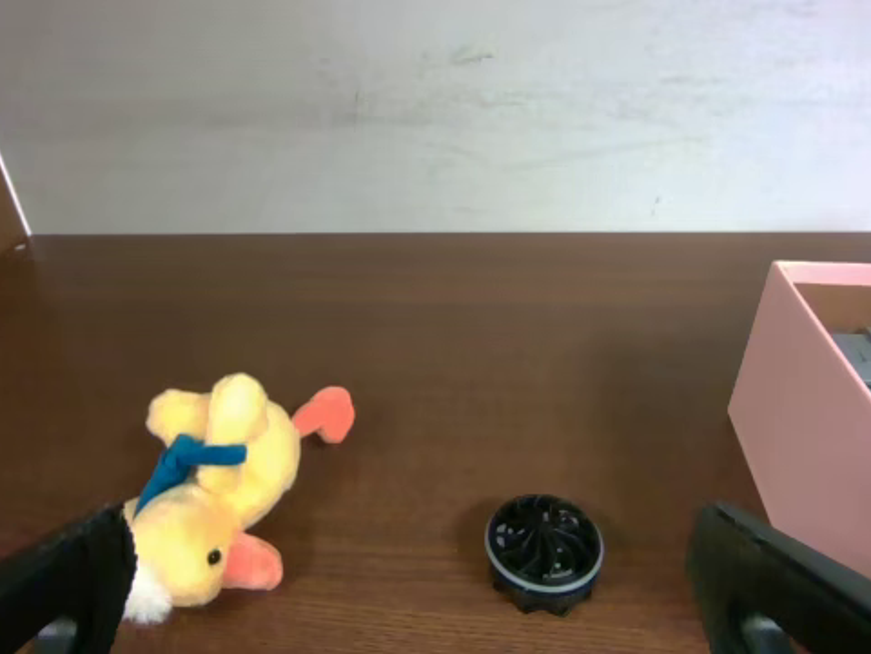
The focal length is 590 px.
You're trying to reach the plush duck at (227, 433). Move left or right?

left

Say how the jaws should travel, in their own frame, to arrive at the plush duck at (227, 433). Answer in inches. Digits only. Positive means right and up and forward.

-3.4, -3.6, 6.0

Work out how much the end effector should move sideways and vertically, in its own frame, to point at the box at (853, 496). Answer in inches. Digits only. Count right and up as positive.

6.5, -3.2

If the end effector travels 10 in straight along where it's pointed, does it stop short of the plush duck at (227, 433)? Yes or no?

No.

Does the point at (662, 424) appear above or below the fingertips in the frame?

Above.

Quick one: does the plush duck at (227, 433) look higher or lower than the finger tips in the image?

Higher.

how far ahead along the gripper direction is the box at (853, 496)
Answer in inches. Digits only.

3.9

